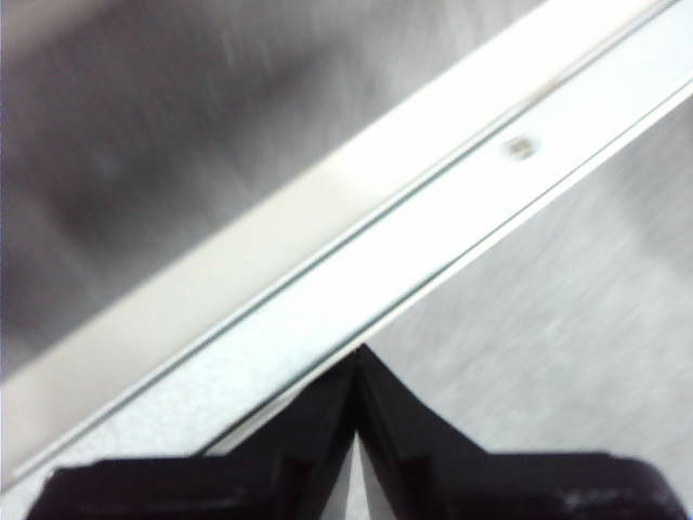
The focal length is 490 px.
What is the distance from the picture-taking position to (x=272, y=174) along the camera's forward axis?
21.5cm

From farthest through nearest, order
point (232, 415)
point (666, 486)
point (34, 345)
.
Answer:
point (34, 345) > point (232, 415) > point (666, 486)

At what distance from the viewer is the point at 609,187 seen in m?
0.245

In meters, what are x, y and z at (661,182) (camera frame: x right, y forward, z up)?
(0.154, 0.249, 0.039)

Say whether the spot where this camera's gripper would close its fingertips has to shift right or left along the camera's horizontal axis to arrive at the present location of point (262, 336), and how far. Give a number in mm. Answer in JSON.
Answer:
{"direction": "left", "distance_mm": 23}

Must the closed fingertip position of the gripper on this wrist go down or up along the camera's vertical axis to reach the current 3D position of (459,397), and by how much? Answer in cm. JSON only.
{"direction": "down", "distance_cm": 3.8}

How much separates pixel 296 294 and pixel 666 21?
0.114m

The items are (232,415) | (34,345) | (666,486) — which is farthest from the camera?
(34,345)

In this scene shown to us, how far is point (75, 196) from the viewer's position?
0.203 m

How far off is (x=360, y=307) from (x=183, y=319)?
4.3 cm

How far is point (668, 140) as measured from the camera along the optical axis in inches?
9.73

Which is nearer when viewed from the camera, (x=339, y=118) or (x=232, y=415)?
(x=232, y=415)

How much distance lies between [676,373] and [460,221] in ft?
0.700

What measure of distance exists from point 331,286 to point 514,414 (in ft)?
0.569

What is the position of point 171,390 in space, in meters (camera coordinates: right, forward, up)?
(-0.042, 0.113, -0.030)

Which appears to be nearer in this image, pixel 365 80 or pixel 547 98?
pixel 547 98

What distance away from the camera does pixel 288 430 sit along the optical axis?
8.6 cm

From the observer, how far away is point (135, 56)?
20.3 cm

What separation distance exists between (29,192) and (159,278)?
119 mm

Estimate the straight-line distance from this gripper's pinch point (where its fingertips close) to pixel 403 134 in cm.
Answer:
6.4

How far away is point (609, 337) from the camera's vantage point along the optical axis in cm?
25.2

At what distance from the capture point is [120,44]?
201 mm

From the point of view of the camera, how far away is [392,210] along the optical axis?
0.119 meters

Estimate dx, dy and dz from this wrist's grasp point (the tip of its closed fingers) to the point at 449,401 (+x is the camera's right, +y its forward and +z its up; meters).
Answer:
(0.046, 0.121, -0.040)

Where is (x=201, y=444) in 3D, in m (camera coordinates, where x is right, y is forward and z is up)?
(-0.034, 0.111, -0.041)

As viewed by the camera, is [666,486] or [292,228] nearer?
[666,486]

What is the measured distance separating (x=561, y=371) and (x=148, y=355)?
0.205m
